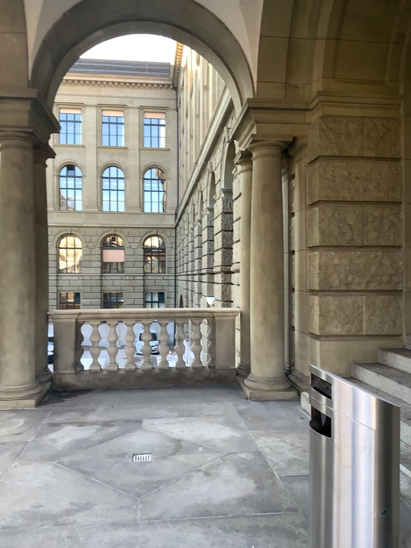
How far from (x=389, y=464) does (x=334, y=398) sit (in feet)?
1.10

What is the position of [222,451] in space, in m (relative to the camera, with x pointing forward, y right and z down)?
(3.69, 0.15, 1.49)

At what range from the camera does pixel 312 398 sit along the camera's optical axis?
4.14 metres

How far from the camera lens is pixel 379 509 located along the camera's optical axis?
183 centimetres

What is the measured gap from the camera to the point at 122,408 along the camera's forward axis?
4.92m

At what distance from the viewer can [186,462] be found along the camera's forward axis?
3484mm

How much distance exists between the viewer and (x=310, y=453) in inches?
142

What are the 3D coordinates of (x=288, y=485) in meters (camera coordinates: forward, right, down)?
(3.10, 0.57, 1.49)

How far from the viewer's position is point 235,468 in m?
3.37

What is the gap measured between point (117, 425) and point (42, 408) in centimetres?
108

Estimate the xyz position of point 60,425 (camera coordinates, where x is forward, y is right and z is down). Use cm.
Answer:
(433, -138, 150)

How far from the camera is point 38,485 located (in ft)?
10.2

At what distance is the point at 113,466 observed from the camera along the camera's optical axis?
3.41 metres

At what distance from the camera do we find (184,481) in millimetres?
3170
